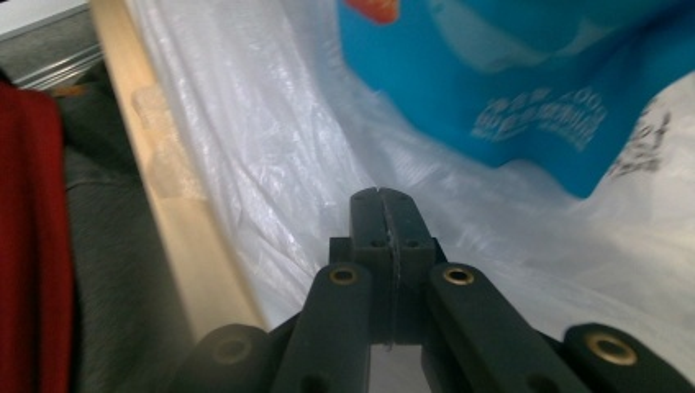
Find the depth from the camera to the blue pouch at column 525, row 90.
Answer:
I'd say 0.091 metres.
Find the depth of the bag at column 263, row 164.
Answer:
I'd say 0.116 metres.
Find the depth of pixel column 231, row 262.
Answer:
I'd say 0.123 metres.
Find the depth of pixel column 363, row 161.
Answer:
I'd say 0.113 metres.
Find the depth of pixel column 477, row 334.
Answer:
I'd say 0.054 metres.
